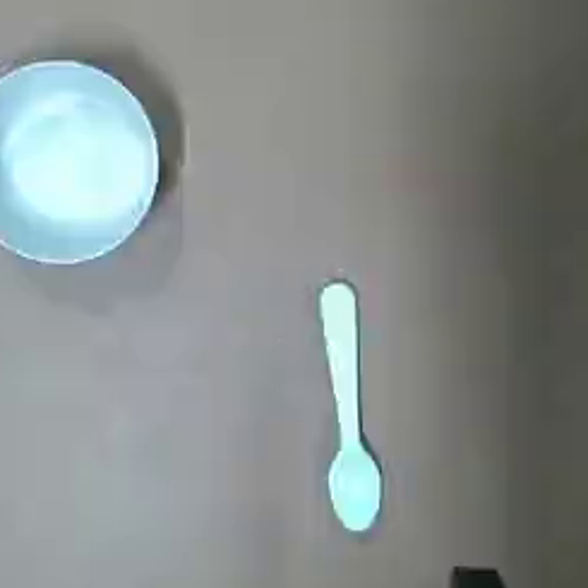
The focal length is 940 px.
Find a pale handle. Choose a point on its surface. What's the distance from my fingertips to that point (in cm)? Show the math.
Where the fingertips would meet: at (183, 584), depth ~ 15.6 cm
Pale handle: at (337, 303), depth ~ 59.4 cm
Forward = object depth - fingertip depth = 59.4 - 15.6 = 43.8 cm
Right of the fingertips ~ 7.5 cm
Down from the fingertips ~ -3.7 cm
Distance = sqrt(forward**2 + right**2 + down**2) = sqrt(43.8**2 + 7.5**2 + (-3.7)**2) = 44.6 cm
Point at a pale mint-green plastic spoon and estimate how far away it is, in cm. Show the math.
Pixel: (354, 471)
Edges: (344, 281), (357, 530)
Apparent size = sqrt((357 - 344)**2 + (530 - 281)**2) = 249 px
True size ~ 16.3 cm
Depth = focal length * true size / apparent size = 940 * 16.3 / 249 = 61.5 cm
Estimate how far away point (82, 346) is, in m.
0.610
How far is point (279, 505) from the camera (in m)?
0.612
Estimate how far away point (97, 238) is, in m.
0.585
